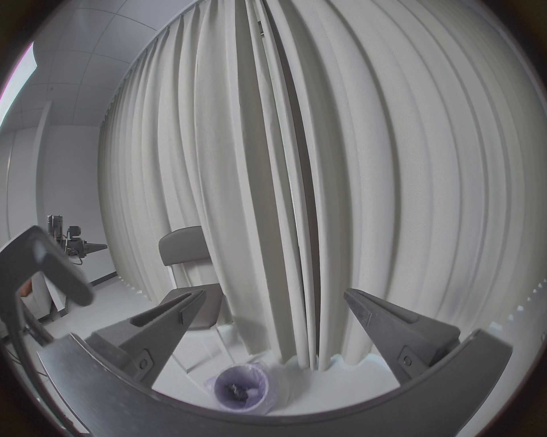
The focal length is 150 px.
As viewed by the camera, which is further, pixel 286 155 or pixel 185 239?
pixel 185 239

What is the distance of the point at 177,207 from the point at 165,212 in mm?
136

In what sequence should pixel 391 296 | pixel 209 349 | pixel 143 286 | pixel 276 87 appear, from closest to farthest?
1. pixel 276 87
2. pixel 391 296
3. pixel 209 349
4. pixel 143 286

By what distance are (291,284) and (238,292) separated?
0.298 m

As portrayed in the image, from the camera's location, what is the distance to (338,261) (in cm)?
44.4

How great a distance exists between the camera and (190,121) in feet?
1.948

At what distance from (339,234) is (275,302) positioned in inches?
14.45

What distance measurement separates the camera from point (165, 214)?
84.3cm

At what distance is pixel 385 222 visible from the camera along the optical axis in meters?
0.371

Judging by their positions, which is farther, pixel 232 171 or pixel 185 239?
pixel 185 239

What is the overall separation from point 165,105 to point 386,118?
1175 millimetres

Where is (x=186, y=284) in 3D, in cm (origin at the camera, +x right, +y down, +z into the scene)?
(-63.4, 47.6, 93.1)

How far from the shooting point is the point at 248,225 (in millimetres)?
553

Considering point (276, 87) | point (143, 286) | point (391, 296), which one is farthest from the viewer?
point (143, 286)

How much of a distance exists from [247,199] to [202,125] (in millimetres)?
365

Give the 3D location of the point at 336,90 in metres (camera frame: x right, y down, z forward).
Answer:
(0.206, -0.417, 0.355)

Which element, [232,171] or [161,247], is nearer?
[232,171]

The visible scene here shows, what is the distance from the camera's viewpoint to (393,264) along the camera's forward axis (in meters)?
0.396

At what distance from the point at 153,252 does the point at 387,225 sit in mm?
1389

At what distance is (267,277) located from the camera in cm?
51.2

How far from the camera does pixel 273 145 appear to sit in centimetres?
39.3

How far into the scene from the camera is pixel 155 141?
2.440 ft

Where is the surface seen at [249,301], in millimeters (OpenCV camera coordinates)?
(-111, 397, 652)
